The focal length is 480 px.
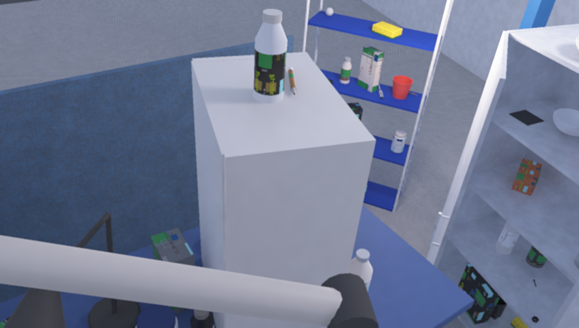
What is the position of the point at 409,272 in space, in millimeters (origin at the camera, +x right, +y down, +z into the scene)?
(312, 282, 1259)

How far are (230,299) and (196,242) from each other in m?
0.813

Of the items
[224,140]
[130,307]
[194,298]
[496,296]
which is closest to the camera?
[194,298]

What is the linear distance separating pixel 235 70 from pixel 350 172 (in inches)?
12.14

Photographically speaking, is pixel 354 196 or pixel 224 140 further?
pixel 354 196

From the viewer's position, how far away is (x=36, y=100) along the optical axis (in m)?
1.167

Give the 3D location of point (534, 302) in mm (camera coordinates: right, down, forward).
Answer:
(863, 488, 1708)

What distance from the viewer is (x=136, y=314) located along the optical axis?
3.536 ft

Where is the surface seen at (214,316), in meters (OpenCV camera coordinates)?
(-0.167, 0.340, 1.083)

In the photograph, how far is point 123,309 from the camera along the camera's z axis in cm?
108.5

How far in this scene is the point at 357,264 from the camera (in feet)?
3.541

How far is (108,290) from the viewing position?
47.2 cm

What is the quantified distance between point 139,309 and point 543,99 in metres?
1.529

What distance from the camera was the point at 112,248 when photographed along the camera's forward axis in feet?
3.325

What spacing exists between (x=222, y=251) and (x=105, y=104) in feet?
2.211

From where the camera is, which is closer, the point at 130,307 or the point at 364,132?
the point at 364,132

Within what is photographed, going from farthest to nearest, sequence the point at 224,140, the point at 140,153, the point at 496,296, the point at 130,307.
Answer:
the point at 496,296
the point at 140,153
the point at 130,307
the point at 224,140

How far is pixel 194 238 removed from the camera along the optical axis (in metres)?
1.305

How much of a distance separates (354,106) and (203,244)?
138.5 cm

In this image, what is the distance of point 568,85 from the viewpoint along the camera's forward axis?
5.522ft

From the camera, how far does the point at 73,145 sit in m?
1.283

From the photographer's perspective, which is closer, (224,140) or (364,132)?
(224,140)

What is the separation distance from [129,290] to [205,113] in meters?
0.396
